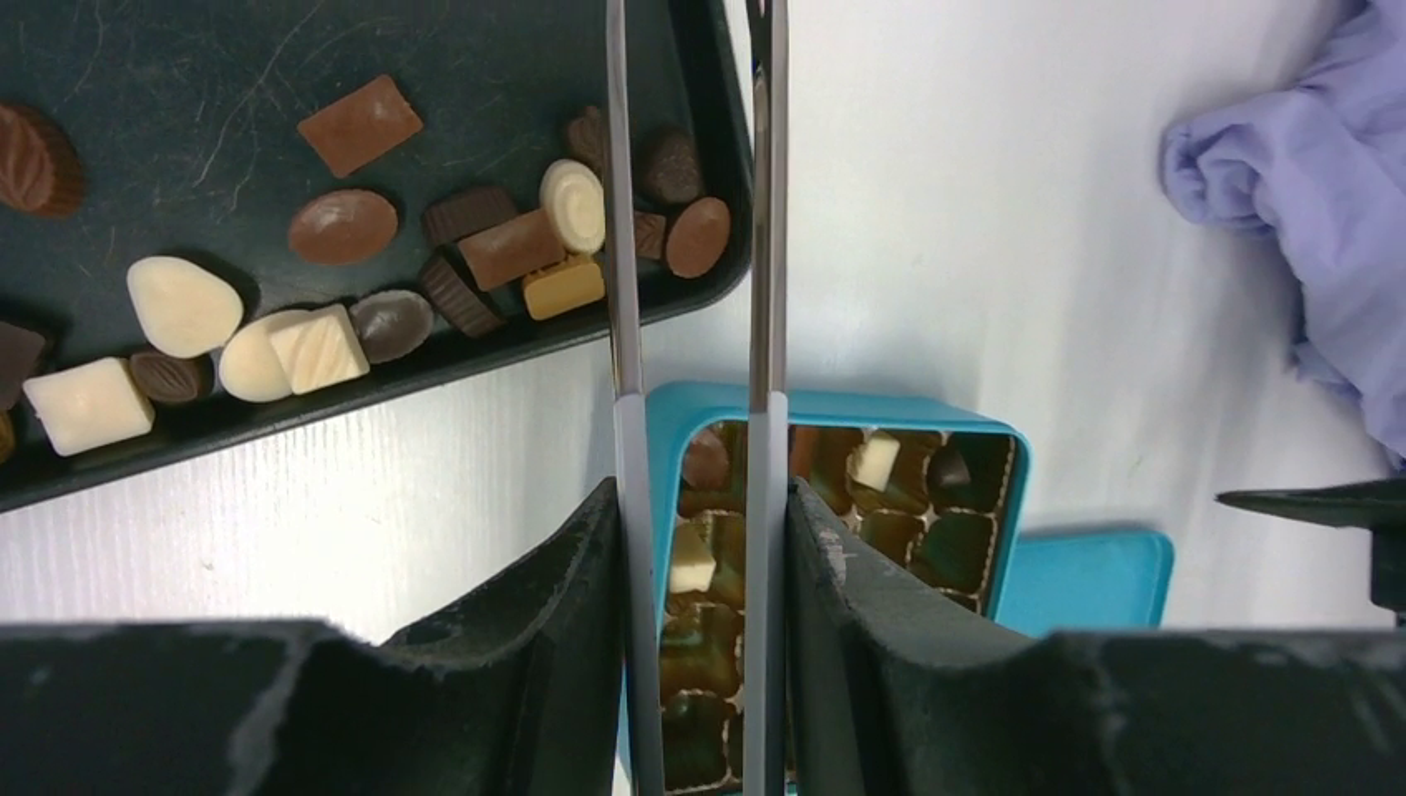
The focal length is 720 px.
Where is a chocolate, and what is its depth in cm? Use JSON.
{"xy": [368, 123], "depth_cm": 25.0}
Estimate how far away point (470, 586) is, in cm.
31.5
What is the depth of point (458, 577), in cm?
31.3
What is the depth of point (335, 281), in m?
0.270
